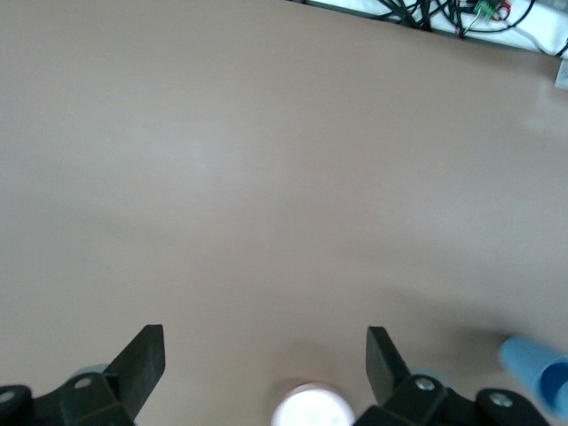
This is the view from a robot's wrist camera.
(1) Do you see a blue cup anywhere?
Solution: yes
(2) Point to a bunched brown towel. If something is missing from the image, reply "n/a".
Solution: n/a
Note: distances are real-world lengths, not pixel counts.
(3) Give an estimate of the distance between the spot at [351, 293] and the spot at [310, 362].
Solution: 13.7 cm
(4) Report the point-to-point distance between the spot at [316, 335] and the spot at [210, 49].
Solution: 50.3 cm
